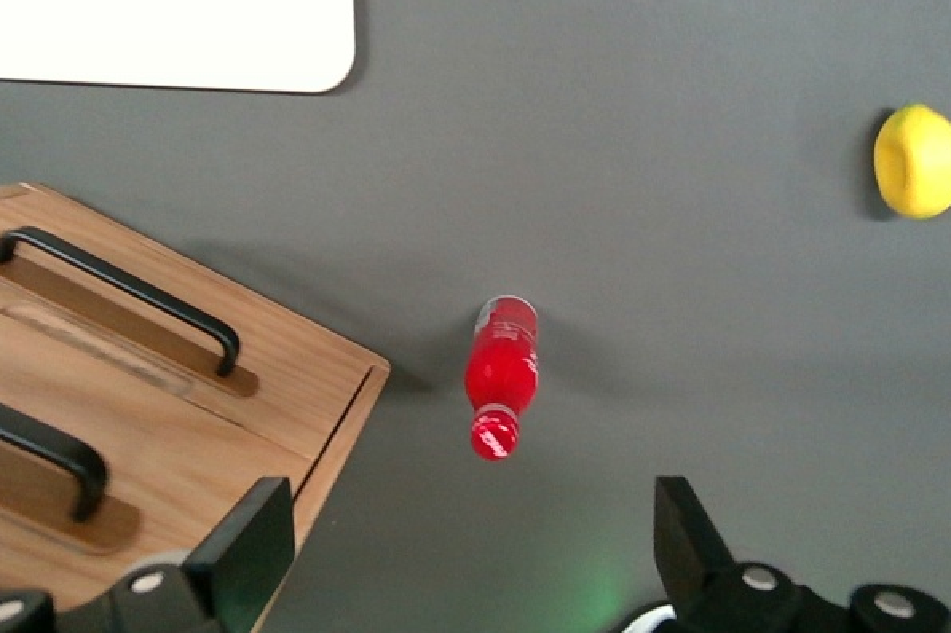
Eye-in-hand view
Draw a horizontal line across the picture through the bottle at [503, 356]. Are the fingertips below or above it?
below
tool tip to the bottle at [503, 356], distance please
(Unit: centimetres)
approx 27.0 centimetres
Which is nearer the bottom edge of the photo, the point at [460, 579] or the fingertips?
the point at [460, 579]
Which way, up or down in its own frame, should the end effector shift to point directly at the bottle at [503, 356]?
down
